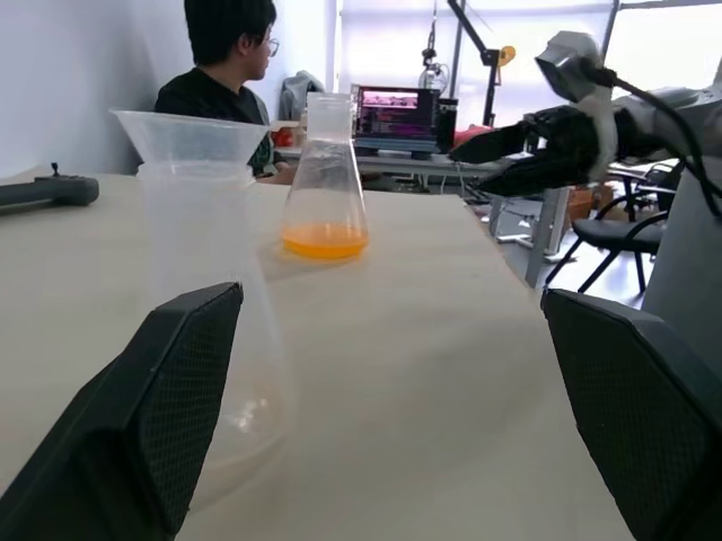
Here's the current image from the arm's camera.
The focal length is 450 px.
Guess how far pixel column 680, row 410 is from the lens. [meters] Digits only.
0.060
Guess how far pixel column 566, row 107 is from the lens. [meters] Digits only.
0.346
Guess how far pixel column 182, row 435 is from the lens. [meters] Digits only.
0.069
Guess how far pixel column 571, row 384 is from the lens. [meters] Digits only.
0.092
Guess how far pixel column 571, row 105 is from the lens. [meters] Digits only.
0.345
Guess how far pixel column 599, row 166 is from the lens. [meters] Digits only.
0.339
